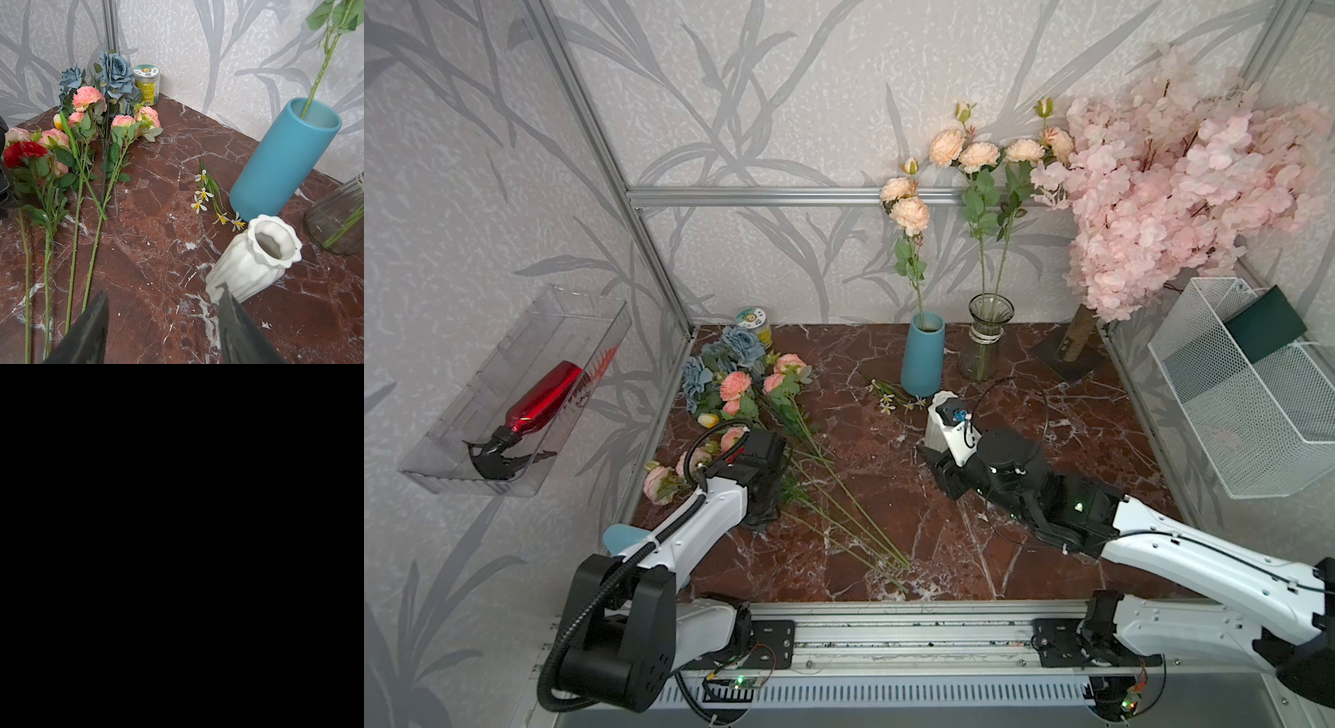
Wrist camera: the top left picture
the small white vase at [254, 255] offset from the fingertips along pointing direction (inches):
3.5
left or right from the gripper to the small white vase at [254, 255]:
right
